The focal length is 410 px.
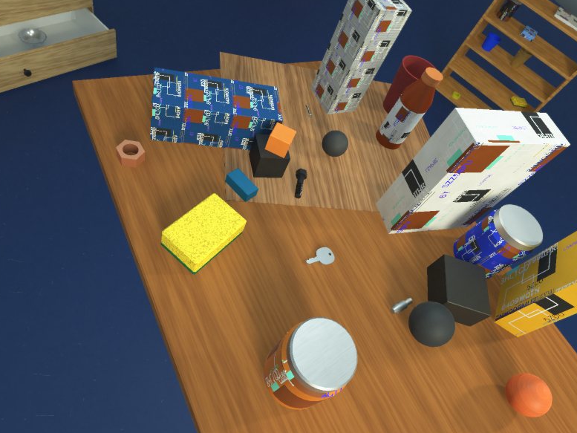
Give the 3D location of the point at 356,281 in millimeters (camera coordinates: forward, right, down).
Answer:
(558, 92, 90)

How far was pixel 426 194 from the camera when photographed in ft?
1.770

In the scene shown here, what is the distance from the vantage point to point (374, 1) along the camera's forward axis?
1.910ft

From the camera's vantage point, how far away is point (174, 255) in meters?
0.494

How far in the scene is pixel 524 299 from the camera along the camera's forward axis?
554 millimetres

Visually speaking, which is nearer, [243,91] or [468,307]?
[468,307]

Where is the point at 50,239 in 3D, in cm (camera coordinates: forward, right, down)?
(136.5, -80.1, 7.8)

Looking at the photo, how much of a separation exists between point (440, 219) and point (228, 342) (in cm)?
36.8

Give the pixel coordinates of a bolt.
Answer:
[300,181]

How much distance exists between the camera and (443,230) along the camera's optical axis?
26.10 inches

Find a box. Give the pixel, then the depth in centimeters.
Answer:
(211, 110), 55.3 centimeters

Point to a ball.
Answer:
(528, 394)

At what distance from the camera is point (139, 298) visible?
134.6 centimetres

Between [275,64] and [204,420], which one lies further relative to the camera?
[275,64]

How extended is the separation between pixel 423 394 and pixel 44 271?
1246 millimetres

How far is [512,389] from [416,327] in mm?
141

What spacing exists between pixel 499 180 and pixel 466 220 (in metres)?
0.112

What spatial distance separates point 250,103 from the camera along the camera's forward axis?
0.584 metres

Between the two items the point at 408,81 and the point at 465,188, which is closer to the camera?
the point at 465,188

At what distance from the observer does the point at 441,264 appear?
573 mm
